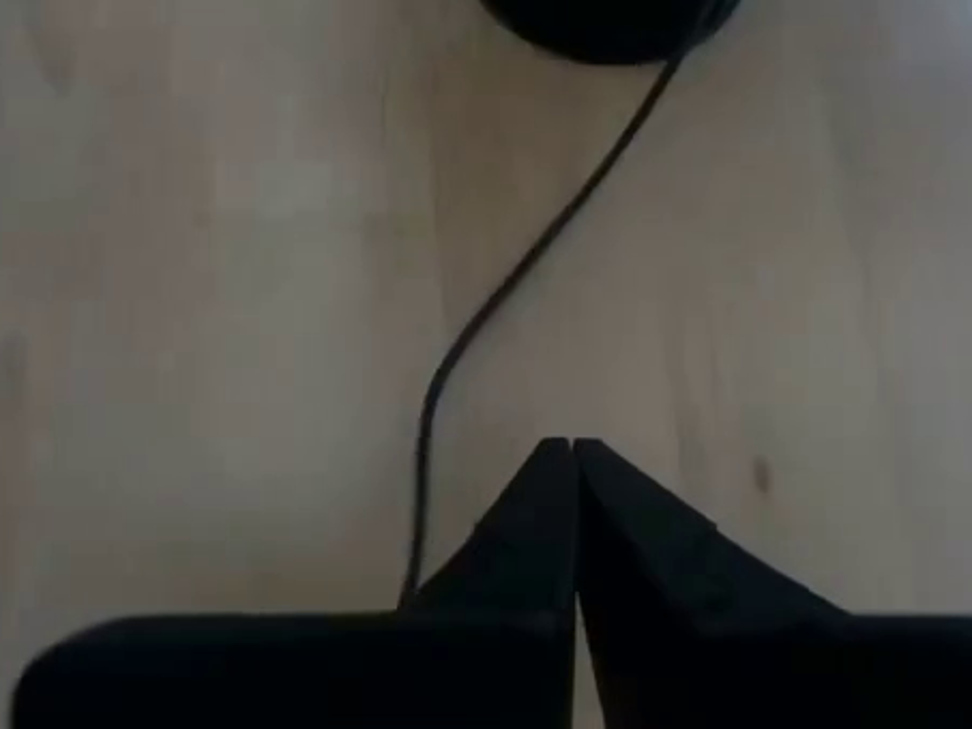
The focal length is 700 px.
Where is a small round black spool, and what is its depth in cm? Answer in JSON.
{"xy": [601, 9], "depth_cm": 14.1}
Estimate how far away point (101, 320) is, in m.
0.128
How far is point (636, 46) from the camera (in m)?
0.144
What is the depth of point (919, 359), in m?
0.138
